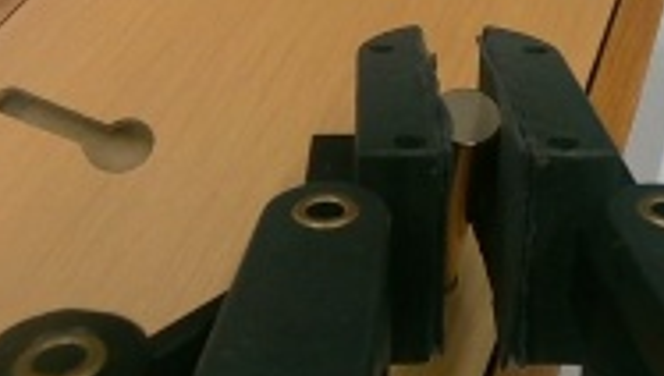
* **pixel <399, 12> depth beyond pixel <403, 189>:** 7 centimetres
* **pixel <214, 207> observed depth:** 13 centimetres
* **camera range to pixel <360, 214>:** 8 centimetres
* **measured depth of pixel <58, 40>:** 15 centimetres
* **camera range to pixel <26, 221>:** 13 centimetres
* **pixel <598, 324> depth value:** 8 centimetres
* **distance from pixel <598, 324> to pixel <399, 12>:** 9 centimetres
